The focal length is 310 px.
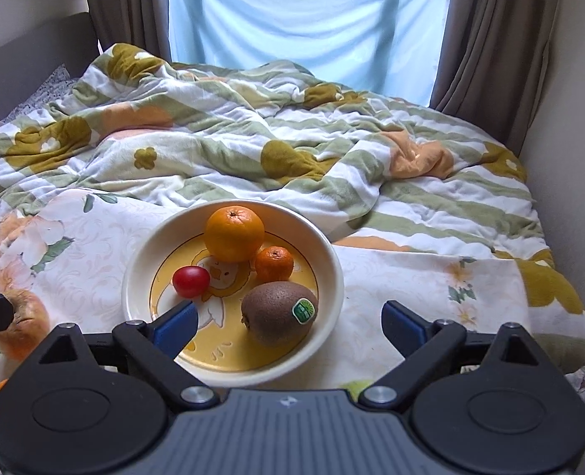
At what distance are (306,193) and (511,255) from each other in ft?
1.562

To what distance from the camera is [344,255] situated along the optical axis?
344 millimetres

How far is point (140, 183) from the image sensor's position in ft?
2.181

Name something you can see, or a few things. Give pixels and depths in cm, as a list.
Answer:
- bowl (335, 274): 26.9 cm

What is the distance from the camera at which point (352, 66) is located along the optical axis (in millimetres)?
1233

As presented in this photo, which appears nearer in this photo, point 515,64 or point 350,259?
point 350,259

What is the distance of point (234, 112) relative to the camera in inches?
32.70

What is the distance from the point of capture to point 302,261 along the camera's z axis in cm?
30.8

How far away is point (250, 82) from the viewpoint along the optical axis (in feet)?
3.430

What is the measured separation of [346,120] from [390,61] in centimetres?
58.3

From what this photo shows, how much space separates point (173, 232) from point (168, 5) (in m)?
1.376

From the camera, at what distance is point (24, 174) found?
65.2cm

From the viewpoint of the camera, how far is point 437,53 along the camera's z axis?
1087 mm

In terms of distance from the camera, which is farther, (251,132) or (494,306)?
(251,132)

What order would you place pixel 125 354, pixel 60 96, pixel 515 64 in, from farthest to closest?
1. pixel 60 96
2. pixel 515 64
3. pixel 125 354

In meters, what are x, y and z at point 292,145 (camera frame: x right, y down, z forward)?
(0.002, -0.247, 0.809)

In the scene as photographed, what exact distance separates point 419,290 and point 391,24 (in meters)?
1.255

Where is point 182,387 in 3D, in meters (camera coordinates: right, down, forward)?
(-0.024, 0.033, 0.060)
